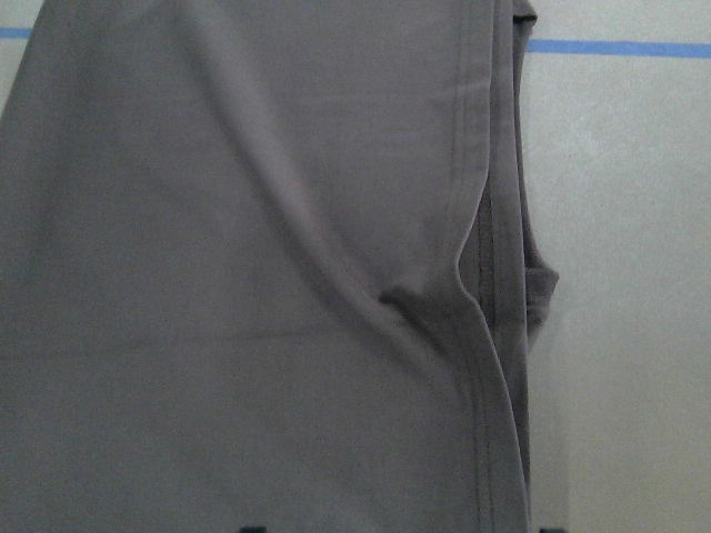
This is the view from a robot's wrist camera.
<question>How far is the spot at pixel <227, 178> beyond the spot at pixel <273, 355> as seen from the camera? Roughly is fine. Don't use digits.</question>
<answer>five centimetres</answer>
<question>What distance separates the spot at pixel <636, 121> from the camera? Roughly is fine. Don't use digits.</question>
<answer>twenty-nine centimetres</answer>
<question>How long would a straight line from the spot at pixel <227, 178> to the spot at pixel <62, 119> be? Roughly is fine. Don't use digits.</question>
<answer>thirteen centimetres</answer>
<question>In terms of distance from the camera, does the spot at pixel <688, 128> exceed the spot at pixel <62, 119>?</question>
<answer>no</answer>
<question>Between the spot at pixel <618, 238> and the spot at pixel <636, 121>, what's the distance? Roughly is fine. Don't use digits.</question>
<answer>seven centimetres</answer>
<question>Estimate the distance between the camera and the spot at pixel <618, 238>. Roughly is fine. Don't use digits.</question>
<answer>twenty-six centimetres</answer>
